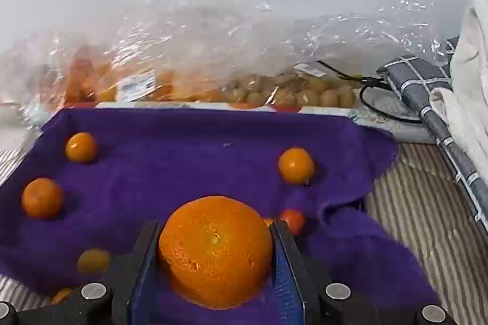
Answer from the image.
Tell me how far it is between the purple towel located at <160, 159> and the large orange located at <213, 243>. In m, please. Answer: 0.244 meters
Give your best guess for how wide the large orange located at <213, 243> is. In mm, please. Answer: 37 millimeters
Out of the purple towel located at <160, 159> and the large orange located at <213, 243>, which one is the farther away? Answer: The purple towel
